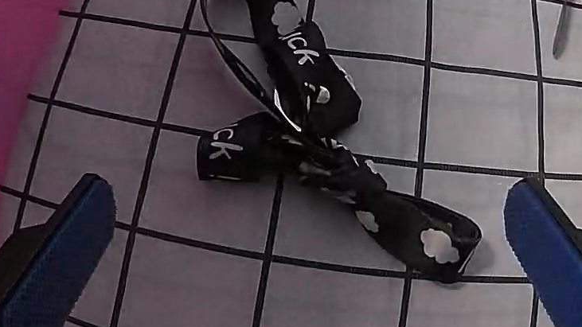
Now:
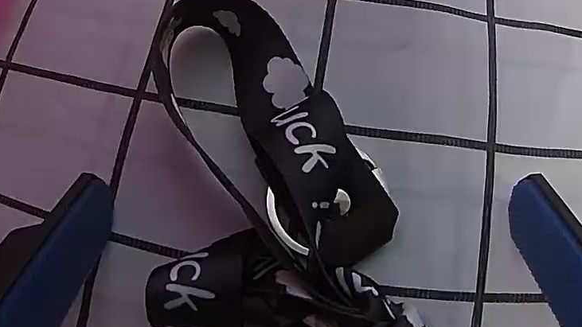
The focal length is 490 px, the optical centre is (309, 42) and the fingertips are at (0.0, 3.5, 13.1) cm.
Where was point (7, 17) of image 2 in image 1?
out of view
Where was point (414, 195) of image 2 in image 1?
[372, 91]
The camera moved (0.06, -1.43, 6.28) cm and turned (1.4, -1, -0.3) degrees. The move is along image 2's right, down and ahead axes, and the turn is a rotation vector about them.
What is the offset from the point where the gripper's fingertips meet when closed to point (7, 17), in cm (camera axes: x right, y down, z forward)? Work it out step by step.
Same point in image 1: out of view, so can't triangulate
Estimated depth ≈ 13.9 cm
Right of the camera ≈ -10.0 cm
Down from the camera ≈ -0.8 cm
Offset = (right, down, depth) − fingertips = (-10.0, -0.8, 13.9) − (0.0, 3.5, 13.1) = (-10.0, -4.3, 0.8) cm
Is that point where the fingertips would close? no
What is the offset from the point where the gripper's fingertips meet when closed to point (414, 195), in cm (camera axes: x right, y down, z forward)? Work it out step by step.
Same point in image 1: (372, 91)
Lens distortion: too large to triangulate
Estimated depth ≈ 11.5 cm
Right of the camera ≈ 2.6 cm
Down from the camera ≈ 3.8 cm
Offset = (right, down, depth) − fingertips = (2.6, 3.8, 11.5) − (0.0, 3.5, 13.1) = (2.6, 0.3, -1.6) cm
Is that point where the fingertips would close? maybe
